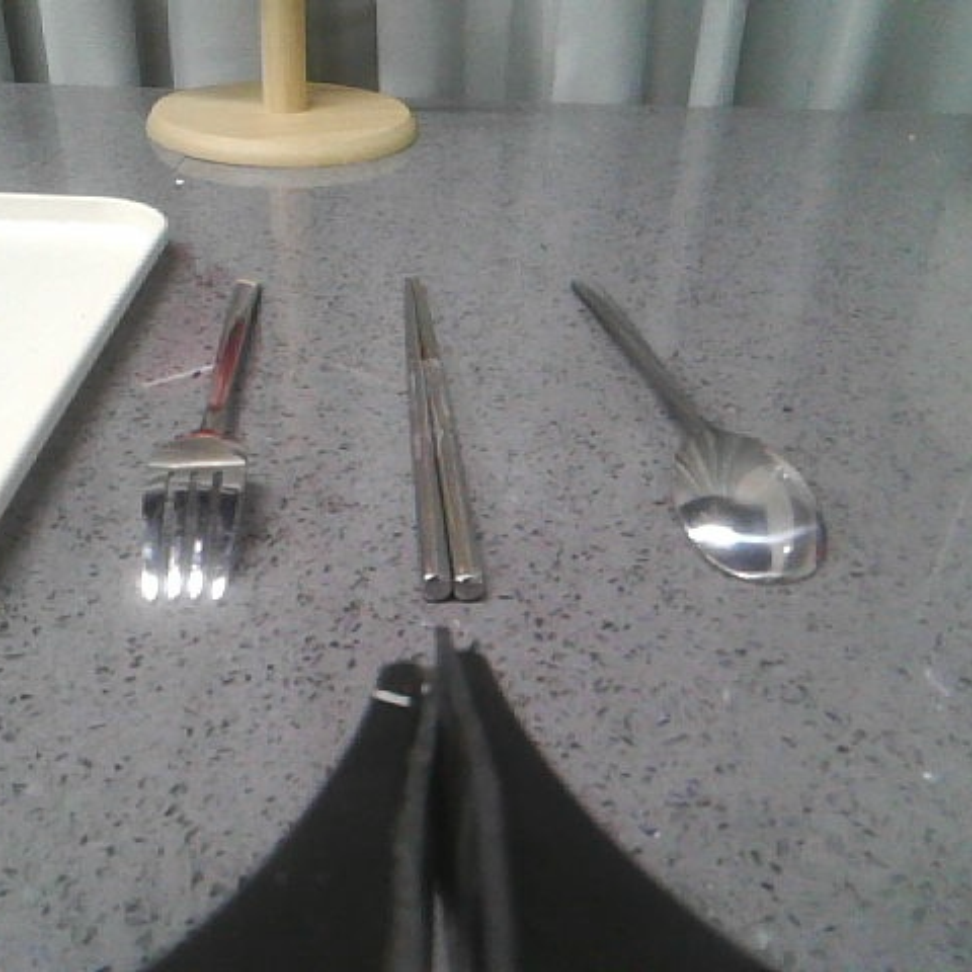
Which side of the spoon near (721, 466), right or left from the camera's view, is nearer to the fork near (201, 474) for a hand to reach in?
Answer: left
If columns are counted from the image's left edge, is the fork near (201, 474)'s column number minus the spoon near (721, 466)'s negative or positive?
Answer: negative
